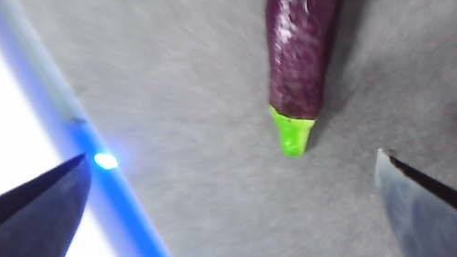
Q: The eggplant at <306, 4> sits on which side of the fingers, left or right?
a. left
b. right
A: b.
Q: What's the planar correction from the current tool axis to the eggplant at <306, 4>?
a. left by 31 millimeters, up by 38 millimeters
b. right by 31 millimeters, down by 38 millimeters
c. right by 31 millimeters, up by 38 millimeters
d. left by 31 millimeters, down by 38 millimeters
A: c.
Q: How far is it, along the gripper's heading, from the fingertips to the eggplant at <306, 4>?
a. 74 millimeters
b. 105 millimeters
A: a.
